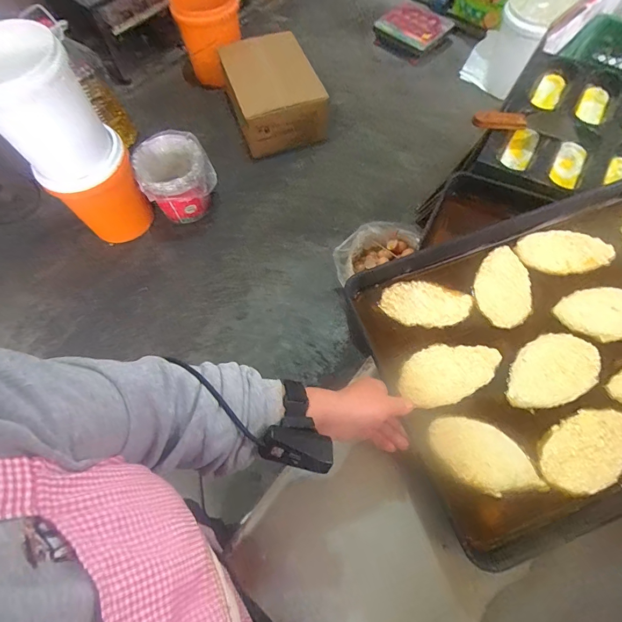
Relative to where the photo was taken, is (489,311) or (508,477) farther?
(489,311)

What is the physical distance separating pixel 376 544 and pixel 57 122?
1291 millimetres

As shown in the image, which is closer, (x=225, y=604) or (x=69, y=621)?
(x=69, y=621)

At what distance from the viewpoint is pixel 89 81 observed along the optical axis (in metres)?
1.499

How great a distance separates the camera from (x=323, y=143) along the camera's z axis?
5.826ft

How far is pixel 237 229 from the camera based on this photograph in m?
1.594

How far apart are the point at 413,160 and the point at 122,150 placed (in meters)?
1.247

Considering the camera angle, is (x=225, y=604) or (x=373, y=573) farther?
(x=373, y=573)

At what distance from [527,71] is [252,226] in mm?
1059

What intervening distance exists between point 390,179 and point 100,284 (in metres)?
1.303

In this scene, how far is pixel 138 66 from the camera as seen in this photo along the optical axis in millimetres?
1881

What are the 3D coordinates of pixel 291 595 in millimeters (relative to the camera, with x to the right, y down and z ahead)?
(-25, 370, 498)

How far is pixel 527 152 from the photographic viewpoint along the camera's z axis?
0.788 meters

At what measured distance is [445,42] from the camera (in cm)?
209.7

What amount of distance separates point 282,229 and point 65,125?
820 millimetres

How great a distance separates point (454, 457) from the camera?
1.625 ft

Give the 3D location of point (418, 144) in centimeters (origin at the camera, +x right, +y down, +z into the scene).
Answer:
(51.9, -80.8, 185.6)

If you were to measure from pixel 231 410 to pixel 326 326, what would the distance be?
41.63 inches

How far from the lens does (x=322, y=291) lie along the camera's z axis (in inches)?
58.56

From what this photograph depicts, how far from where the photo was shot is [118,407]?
30.6 cm

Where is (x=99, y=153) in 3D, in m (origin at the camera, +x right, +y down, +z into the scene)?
(-0.677, -0.505, 1.228)

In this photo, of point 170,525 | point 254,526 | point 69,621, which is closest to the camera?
point 69,621

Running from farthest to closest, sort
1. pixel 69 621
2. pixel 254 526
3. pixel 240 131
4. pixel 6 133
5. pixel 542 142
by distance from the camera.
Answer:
pixel 240 131
pixel 6 133
pixel 542 142
pixel 254 526
pixel 69 621
